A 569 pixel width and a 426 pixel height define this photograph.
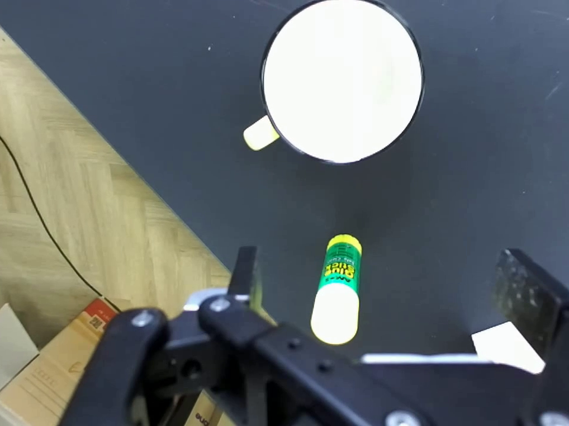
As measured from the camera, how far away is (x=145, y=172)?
39.0cm

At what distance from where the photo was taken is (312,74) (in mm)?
250

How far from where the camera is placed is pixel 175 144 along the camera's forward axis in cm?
37.5

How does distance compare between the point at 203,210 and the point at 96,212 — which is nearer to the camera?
the point at 203,210

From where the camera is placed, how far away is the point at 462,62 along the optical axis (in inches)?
12.23

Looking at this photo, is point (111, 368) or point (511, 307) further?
point (511, 307)

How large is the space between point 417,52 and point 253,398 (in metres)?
0.21

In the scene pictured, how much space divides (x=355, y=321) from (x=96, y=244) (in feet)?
3.97

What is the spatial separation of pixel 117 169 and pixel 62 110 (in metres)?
0.21

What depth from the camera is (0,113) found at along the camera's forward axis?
1224mm

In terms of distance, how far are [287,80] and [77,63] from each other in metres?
0.21

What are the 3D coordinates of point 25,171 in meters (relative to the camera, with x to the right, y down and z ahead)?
(-0.744, -0.120, 1.278)

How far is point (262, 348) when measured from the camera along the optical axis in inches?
3.55

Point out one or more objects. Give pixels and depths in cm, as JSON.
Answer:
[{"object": "glue stick", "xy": [339, 284], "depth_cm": 30.2}, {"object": "pale-yellow mug", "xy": [342, 83], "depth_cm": 24.8}]

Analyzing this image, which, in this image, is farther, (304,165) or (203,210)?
(203,210)

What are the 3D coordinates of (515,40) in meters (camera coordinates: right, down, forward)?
(0.161, -0.121, 0.299)

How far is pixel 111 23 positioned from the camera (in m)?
0.35

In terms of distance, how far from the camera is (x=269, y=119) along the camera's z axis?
28.7 cm
